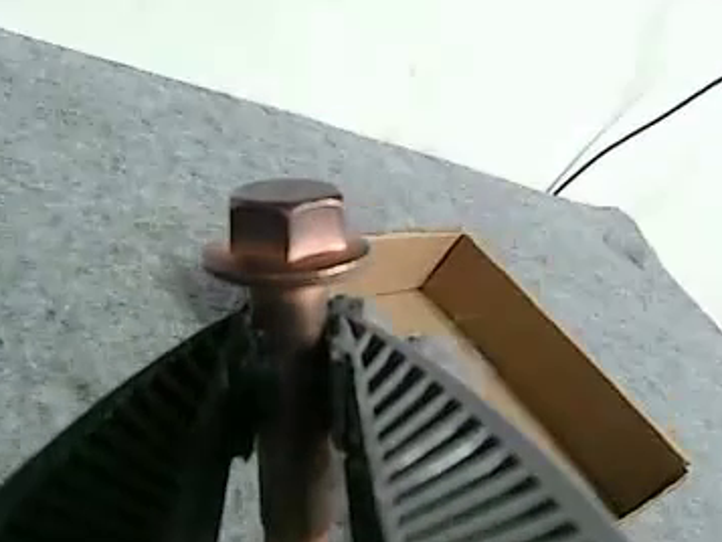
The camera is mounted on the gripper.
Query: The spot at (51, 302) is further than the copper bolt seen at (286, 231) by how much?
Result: 0.22 metres
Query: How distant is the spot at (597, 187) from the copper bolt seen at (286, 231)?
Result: 0.81 metres
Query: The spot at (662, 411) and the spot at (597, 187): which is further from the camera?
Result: the spot at (597, 187)
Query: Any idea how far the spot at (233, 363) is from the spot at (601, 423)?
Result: 0.35 metres
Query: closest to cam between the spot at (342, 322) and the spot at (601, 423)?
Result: the spot at (342, 322)
